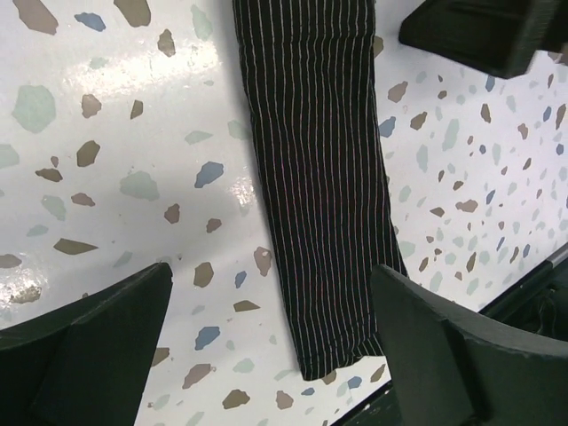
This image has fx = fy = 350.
Query: Note to self: check how much farther the spot at pixel column 371, row 224 is from the camera than the spot at pixel column 415, row 413.
Result: Roughly 15.4 centimeters.
Query: What's the as-the-crow-flies distance from the spot at pixel column 371, row 224 to the spot at pixel column 541, row 303?
Result: Roughly 27.6 centimeters.
Query: How far do you reckon the spot at pixel column 415, row 413 is from the spot at pixel column 316, row 293?
Result: Roughly 14.7 centimeters.
Query: Camera-wise, the spot at pixel column 316, row 293 or the spot at pixel column 483, row 115, which is closer?
Result: The spot at pixel column 316, row 293.
Query: Depth estimate for the spot at pixel column 507, row 120, please.
Result: Roughly 31.6 centimeters.
Query: If you stretched a string from the spot at pixel column 483, row 115 straight to the spot at pixel column 285, row 324, how long would it be?
Result: Roughly 24.3 centimeters.
